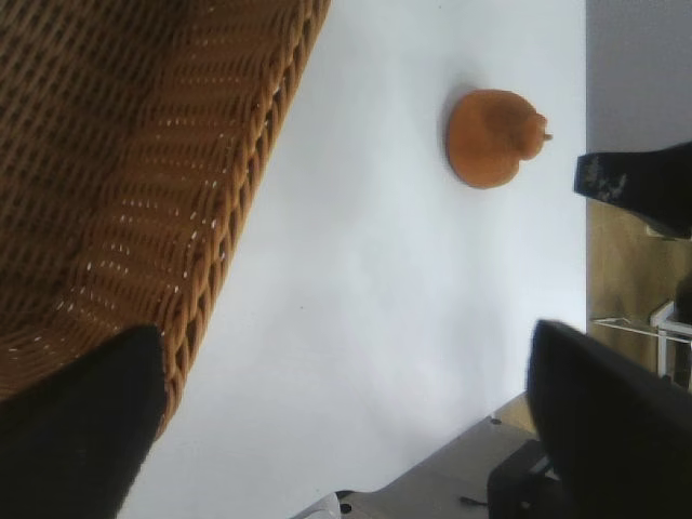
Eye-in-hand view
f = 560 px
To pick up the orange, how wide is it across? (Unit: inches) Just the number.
3.3
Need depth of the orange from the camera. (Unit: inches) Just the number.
18.6
